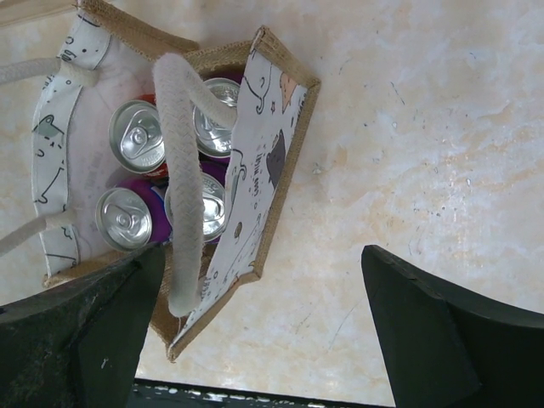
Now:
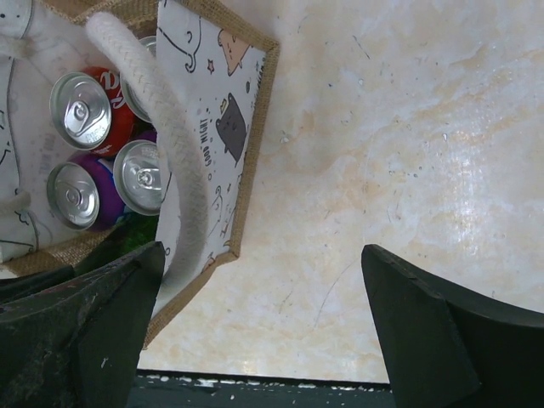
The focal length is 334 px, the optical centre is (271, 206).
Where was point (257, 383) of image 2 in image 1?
[267, 400]
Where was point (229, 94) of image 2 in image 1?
[280, 130]
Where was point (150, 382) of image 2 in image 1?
[158, 394]
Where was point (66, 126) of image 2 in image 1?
[122, 148]
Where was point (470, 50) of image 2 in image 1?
[498, 106]
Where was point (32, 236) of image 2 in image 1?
[75, 250]
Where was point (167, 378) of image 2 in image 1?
[176, 390]
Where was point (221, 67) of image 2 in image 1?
[279, 107]
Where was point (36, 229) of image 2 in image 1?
[78, 244]
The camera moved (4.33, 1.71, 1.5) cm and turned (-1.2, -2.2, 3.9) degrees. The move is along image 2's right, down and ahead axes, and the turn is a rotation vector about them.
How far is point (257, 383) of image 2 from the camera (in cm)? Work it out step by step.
In image 1: (267, 400)
Lens distortion: small
Without the rotation = (267, 400) rotated by (1.2, 2.2, -3.9) degrees = (293, 390)
Shift in x = 293 - 257 = 36 px
Pixels from centre = 293 - 271 = 22 px
Depth = (focal length * move right - pixels from centre * move ahead) / shift = (334 * 4.33 - 22 * 1.5) / 36 = (1446.22 - 33) / 36 = 1413.22 / 36 = 39.3 cm
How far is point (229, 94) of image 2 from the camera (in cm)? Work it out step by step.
In image 1: (280, 130)
Lens distortion: small
Without the rotation = (280, 130) rotated by (1.2, 2.2, -3.9) degrees = (287, 122)
Shift in x = 287 - 229 = 58 px
Pixels from centre = 287 - 271 = 16 px
Depth = (focal length * move right - pixels from centre * move ahead) / shift = (334 * 4.33 - 16 * 1.5) / 58 = (1446.22 - 24) / 58 = 1422.22 / 58 = 24.5 cm
